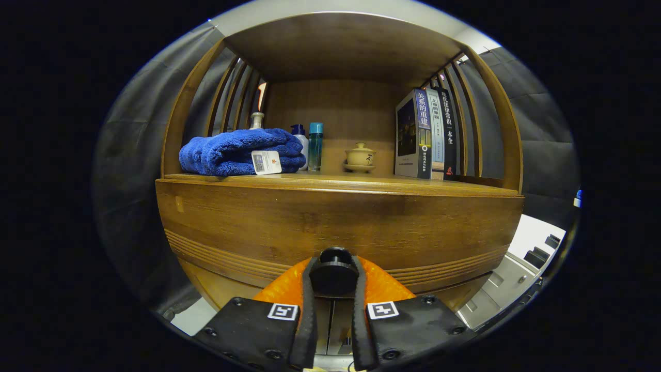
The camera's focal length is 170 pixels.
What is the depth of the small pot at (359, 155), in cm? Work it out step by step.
True size ≈ 7.2 cm
Opposite edges: (346, 153), (374, 154)
Apparent size = sqrt((374 - 346)^2 + (154 - 153)^2) = 28 px
Distance = focal length * true size / apparent size = 170 * 7.2 / 28 = 43.7 cm
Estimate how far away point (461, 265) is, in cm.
14.8
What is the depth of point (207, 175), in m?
0.155
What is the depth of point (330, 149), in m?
0.507
